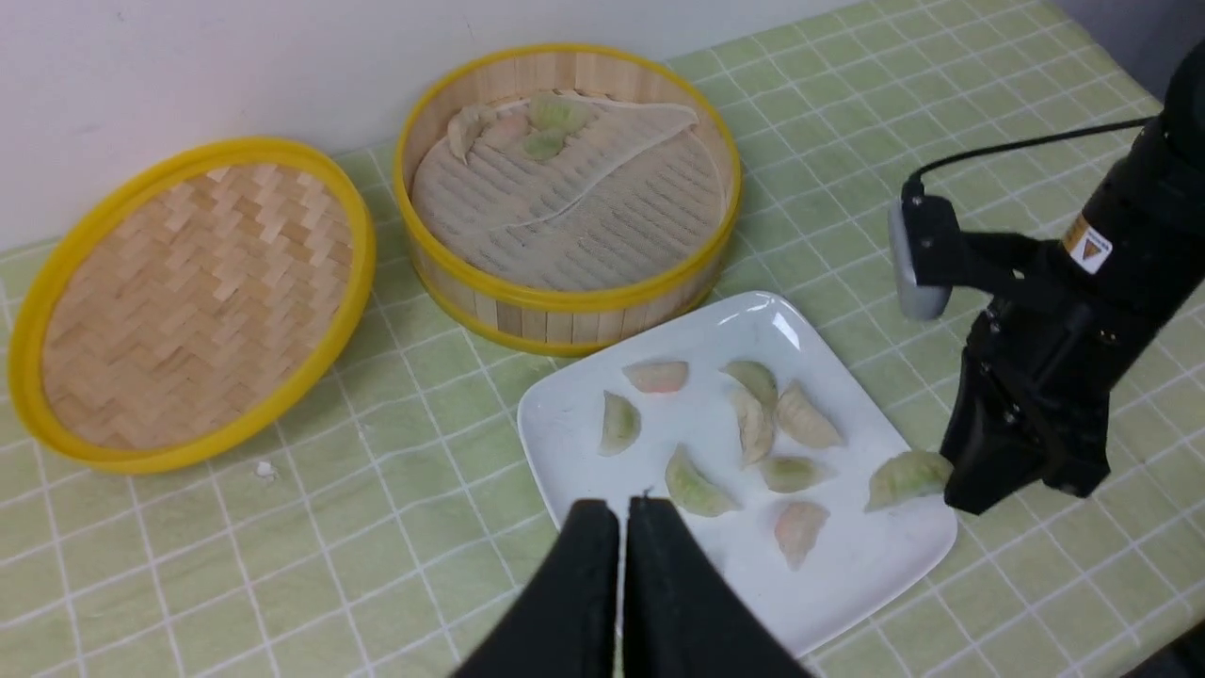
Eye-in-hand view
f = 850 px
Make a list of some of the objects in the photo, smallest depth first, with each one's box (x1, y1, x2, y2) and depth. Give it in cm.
white tray: [518, 292, 956, 656], 54.8 cm
beige dumpling: [775, 501, 830, 571], 54.8 cm
beige dumpling: [665, 444, 740, 517], 55.6 cm
beige dumpling: [759, 457, 831, 493], 56.6 cm
beige dumpling: [600, 392, 641, 456], 57.8 cm
beige dumpling: [729, 386, 776, 467], 58.1 cm
round bamboo steamer: [393, 44, 742, 356], 58.9 cm
beige dumpling: [776, 380, 844, 449], 58.9 cm
beige dumpling: [622, 361, 689, 394], 60.5 cm
woven bamboo steamer lid: [9, 137, 376, 474], 60.8 cm
beige dumpling: [722, 361, 778, 412], 61.2 cm
beige dumpling: [447, 105, 497, 163], 67.3 cm
beige dumpling: [481, 114, 529, 152], 68.3 cm

